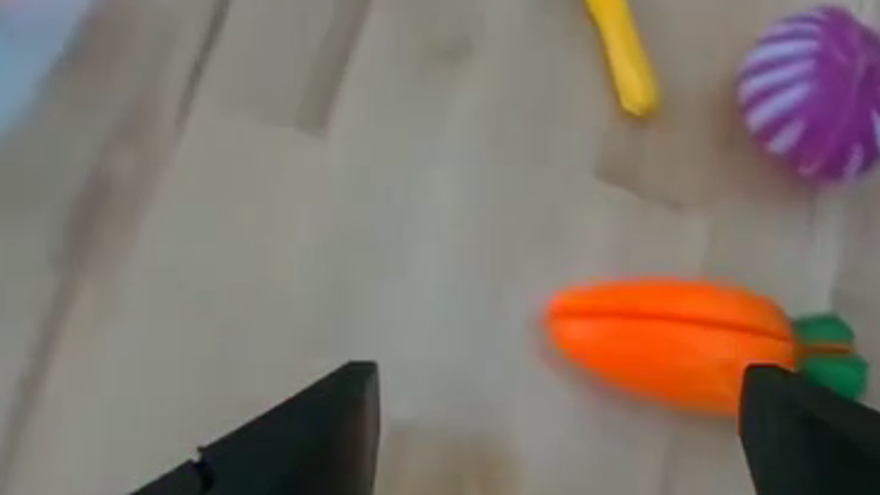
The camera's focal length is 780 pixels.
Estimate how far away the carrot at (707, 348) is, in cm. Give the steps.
True span ≈ 9.1 cm
Endpoints: (549, 332), (865, 364)
Apparent span = √((865 - 549)² + (364 - 332)²) = 318 px
Depth = focal length · true span / apparent span = 780 · 9.1 / 318 = 22.3 cm
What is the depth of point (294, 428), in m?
0.082
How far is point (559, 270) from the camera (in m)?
0.250
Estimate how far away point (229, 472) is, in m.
0.072
